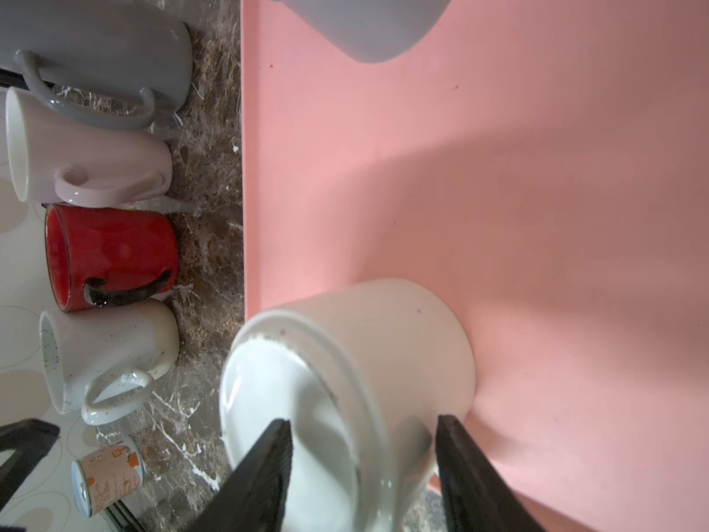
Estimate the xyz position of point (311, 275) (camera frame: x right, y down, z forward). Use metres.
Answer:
(-0.028, 0.006, 0.198)

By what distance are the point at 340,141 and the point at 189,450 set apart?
364 millimetres

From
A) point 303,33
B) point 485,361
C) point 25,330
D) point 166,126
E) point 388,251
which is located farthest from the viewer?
point 25,330

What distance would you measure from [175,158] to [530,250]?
1.069 feet

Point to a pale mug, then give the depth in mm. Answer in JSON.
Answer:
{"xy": [87, 161], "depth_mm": 244}

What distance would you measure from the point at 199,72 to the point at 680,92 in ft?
1.029

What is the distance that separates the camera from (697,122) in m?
0.088

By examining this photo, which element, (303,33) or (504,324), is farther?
(303,33)

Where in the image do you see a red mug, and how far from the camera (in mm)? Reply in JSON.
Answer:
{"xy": [109, 253], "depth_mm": 263}

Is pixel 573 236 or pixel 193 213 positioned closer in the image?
pixel 573 236

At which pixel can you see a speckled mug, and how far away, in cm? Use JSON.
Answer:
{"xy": [109, 355], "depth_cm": 27.8}

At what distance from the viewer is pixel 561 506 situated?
0.121 metres

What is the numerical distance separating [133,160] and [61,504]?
0.731 metres

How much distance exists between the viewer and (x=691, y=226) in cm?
9.1

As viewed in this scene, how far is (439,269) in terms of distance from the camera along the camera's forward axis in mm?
144

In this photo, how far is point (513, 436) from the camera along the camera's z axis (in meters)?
0.131

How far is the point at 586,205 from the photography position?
0.351ft

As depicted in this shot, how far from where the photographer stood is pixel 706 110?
3.43 inches

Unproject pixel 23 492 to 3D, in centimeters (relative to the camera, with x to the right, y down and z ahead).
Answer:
(-60.7, 38.9, 57.0)

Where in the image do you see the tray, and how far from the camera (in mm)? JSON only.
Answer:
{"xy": [584, 231], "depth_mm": 108}

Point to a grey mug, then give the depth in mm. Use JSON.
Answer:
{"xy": [91, 50], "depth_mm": 221}

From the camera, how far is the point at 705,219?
0.089 meters
